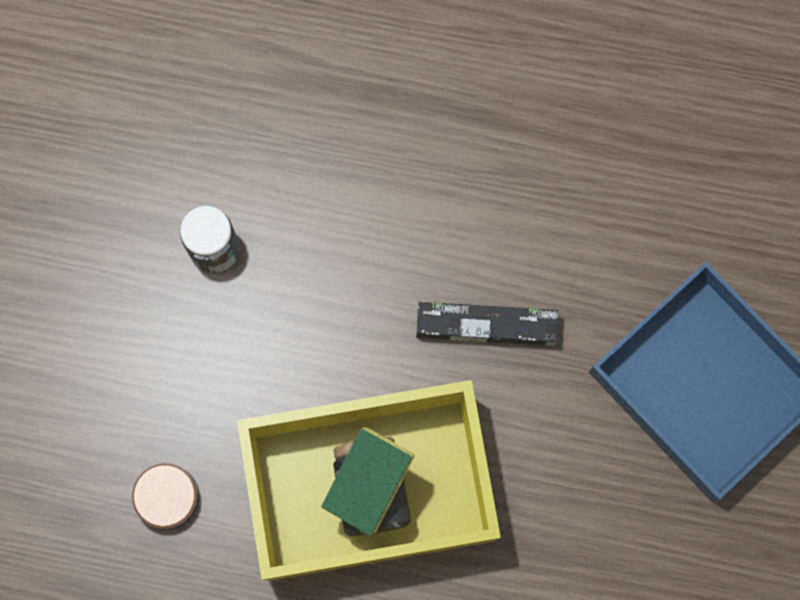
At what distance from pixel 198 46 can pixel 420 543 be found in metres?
0.765

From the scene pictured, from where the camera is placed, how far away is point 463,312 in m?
2.136

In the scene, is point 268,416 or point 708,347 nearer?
point 268,416

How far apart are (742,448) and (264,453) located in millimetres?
636

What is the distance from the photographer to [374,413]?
82.80 inches

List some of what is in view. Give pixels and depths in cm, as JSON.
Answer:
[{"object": "bin", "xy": [706, 382], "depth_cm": 215.8}, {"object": "jar", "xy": [210, 239], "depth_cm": 207.4}]

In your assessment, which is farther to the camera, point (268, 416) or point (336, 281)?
point (336, 281)

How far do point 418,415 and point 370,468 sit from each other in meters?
0.164

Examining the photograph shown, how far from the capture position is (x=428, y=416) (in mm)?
2147

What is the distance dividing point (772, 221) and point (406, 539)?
2.170 ft

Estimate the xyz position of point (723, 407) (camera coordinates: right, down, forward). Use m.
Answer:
(0.432, 0.144, 2.152)

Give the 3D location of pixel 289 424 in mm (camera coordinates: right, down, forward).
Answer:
(-141, 159, 2061)

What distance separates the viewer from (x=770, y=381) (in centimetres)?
215.9

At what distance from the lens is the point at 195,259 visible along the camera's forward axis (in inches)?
83.13

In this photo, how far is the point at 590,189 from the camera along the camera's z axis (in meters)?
2.211

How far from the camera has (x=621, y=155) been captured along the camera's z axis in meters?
2.220

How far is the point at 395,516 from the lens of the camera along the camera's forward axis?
2.042 m
